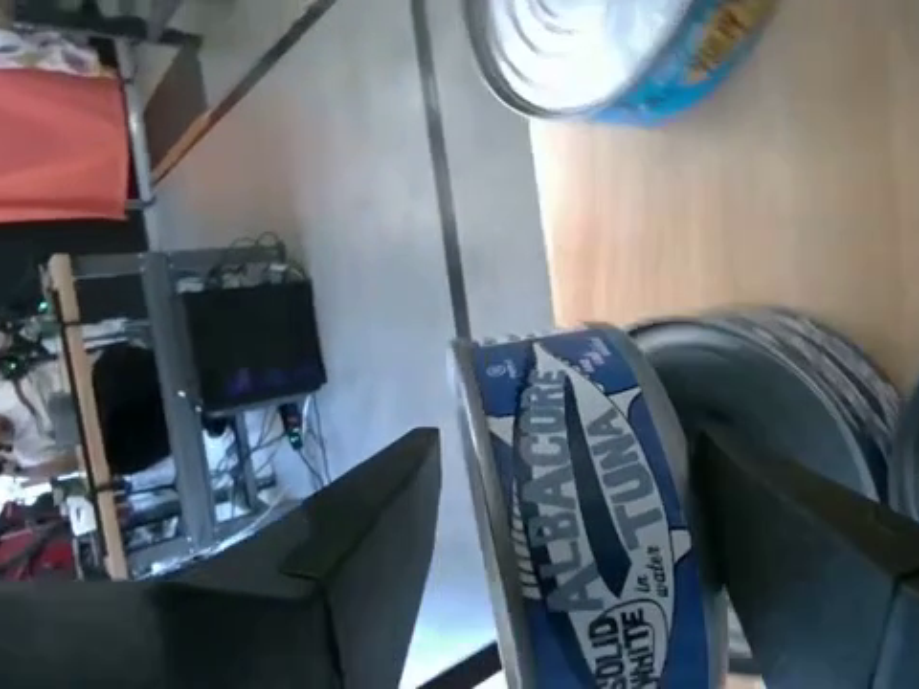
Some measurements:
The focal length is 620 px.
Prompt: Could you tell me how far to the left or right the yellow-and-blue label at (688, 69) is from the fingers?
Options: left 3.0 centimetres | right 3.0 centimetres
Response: right 3.0 centimetres

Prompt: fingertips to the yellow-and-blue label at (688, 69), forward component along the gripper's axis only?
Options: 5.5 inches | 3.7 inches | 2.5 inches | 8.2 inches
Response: 2.5 inches

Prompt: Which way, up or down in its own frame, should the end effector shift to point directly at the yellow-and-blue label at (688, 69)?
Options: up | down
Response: up

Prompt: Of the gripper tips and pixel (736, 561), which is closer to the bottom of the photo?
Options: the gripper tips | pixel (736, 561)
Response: pixel (736, 561)

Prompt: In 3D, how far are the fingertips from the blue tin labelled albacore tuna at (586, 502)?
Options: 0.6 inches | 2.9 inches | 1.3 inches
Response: 0.6 inches

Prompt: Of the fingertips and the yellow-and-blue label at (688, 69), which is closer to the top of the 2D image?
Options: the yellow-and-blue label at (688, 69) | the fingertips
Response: the yellow-and-blue label at (688, 69)

